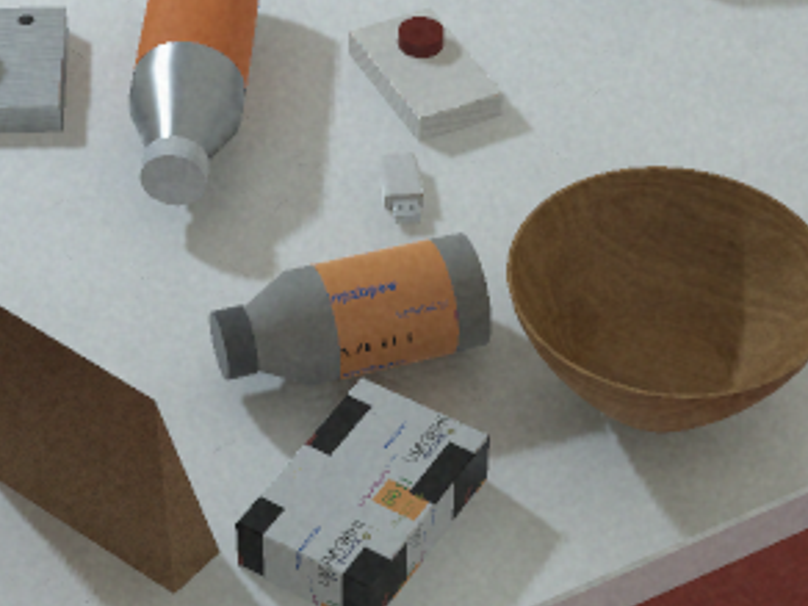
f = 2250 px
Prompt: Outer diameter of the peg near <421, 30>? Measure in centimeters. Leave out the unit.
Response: 2

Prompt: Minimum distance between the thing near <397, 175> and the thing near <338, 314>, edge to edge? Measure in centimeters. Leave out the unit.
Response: 5

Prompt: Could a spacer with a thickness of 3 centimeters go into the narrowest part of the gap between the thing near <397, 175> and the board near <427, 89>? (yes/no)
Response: no

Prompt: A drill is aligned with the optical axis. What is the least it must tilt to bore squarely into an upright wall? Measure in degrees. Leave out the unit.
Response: 44

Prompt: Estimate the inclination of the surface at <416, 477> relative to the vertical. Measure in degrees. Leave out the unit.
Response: 90

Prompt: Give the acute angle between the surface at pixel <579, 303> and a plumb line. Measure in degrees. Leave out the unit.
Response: 37

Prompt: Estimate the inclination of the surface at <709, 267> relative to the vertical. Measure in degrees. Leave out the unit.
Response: 35

